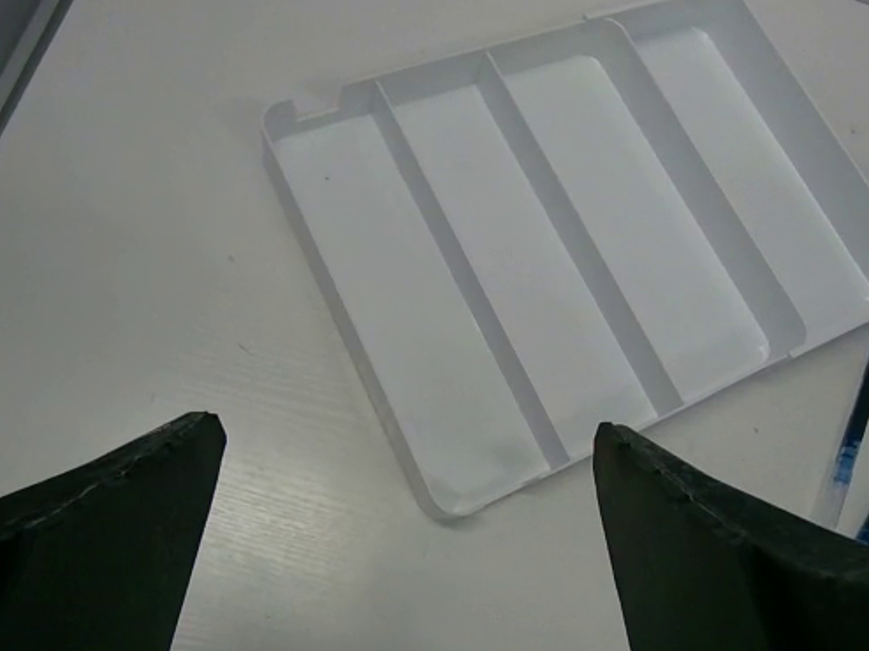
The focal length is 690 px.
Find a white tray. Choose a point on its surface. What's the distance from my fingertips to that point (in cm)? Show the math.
Where the fingertips would meet: pixel (402, 434), depth: about 14.9 cm
White tray: pixel (569, 227), depth: about 45.2 cm
Forward = object depth - fingertip depth = 45.2 - 14.9 = 30.3 cm
Right of the fingertips: about 9.6 cm
Down from the fingertips: about -10.1 cm
Total distance = sqrt(forward^2 + right^2 + down^2) = sqrt(30.3^2 + 9.6^2 + (-10.1)^2) = 33.4 cm
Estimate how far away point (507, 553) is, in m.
0.39
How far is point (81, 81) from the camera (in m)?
0.43
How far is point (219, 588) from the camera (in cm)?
35.2
